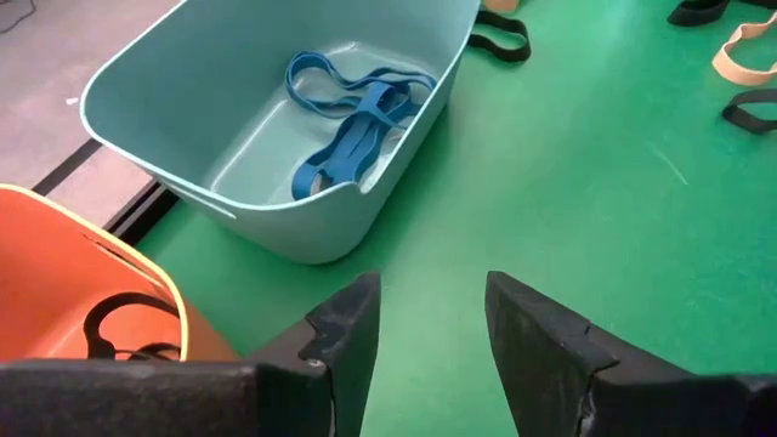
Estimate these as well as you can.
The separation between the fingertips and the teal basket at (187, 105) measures 27.8 cm.
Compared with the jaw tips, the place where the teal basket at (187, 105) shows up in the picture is higher.
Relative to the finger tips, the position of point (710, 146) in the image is higher.
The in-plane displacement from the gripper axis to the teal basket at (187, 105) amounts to 16.9 cm to the left and 3.7 cm up.
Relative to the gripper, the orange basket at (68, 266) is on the left.
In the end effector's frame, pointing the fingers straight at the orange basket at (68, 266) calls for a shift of 22.2 cm to the left and 5.9 cm down.
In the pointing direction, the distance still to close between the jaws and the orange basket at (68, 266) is 13.2 cm.
